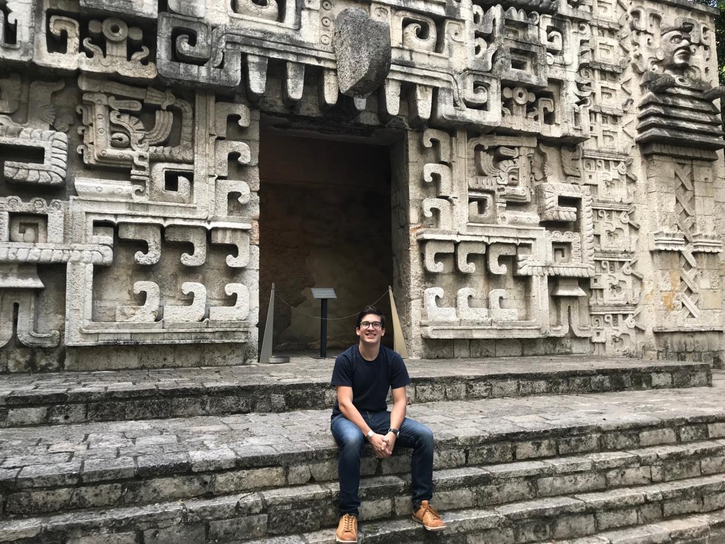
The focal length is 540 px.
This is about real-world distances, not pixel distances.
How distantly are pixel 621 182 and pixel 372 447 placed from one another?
6378 mm

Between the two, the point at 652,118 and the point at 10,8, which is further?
the point at 652,118

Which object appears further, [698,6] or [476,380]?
[698,6]

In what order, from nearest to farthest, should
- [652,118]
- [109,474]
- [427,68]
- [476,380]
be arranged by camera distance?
[109,474] → [476,380] → [427,68] → [652,118]

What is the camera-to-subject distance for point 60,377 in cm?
470

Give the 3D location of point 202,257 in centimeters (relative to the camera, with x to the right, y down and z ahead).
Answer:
(-166, -15, 564)

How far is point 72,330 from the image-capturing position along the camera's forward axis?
505cm

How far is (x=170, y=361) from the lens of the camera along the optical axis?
18.0ft

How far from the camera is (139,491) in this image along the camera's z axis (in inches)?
109

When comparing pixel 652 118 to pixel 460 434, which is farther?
pixel 652 118

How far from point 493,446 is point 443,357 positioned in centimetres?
307

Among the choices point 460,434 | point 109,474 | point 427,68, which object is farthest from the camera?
point 427,68

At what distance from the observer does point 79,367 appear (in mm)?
5148

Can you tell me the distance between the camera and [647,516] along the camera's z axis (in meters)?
3.49

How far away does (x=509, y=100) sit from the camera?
7.20 meters

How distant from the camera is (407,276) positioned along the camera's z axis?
21.9ft

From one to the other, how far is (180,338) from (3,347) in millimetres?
1518

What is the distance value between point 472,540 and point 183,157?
455cm

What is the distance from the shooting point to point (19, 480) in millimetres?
2627

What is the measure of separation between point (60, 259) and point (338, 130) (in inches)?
135

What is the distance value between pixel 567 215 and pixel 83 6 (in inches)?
239

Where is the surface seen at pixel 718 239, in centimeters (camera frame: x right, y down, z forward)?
(523, -48, 802)

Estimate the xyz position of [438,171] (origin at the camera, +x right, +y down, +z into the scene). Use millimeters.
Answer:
(935, -1233, 6723)
